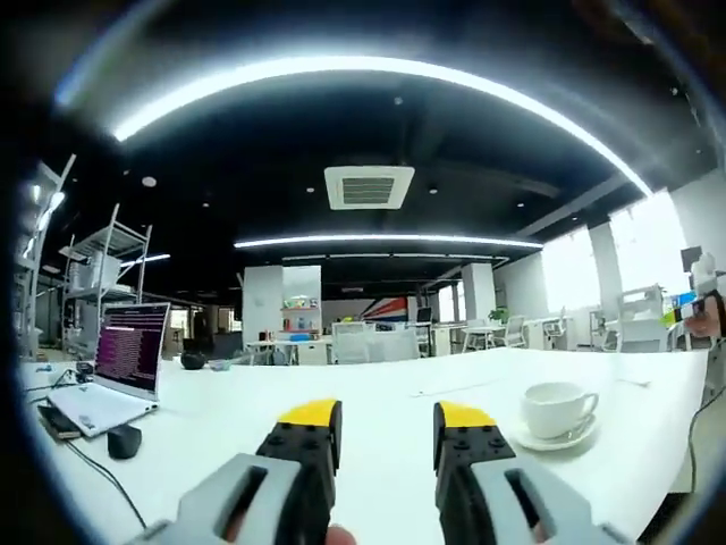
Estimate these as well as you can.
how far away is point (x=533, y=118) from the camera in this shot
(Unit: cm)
153.1cm
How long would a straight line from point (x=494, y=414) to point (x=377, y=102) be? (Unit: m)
2.185m
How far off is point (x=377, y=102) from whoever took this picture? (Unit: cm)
153.7cm
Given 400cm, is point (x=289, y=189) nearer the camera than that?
yep
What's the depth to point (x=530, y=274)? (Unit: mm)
5447mm
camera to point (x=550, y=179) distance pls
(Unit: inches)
97.0in
